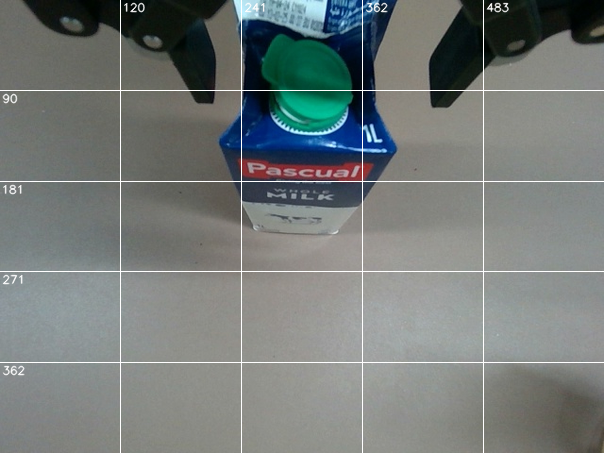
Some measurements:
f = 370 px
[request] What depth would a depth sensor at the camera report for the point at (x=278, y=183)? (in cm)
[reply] 17.6
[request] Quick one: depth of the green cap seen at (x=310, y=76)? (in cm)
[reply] 12.9
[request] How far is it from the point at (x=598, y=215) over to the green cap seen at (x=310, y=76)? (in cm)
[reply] 34.2
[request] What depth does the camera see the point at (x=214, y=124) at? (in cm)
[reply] 33.9
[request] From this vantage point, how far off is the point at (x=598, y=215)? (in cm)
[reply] 33.3
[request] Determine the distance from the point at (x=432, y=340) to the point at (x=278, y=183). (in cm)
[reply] 21.5
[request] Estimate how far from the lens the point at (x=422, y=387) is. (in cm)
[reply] 30.0
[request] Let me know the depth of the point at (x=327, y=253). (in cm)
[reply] 31.9
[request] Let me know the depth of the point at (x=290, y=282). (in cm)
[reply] 31.4
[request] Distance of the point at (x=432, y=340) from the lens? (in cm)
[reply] 30.8
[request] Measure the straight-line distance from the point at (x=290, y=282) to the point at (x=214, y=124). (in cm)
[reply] 16.1
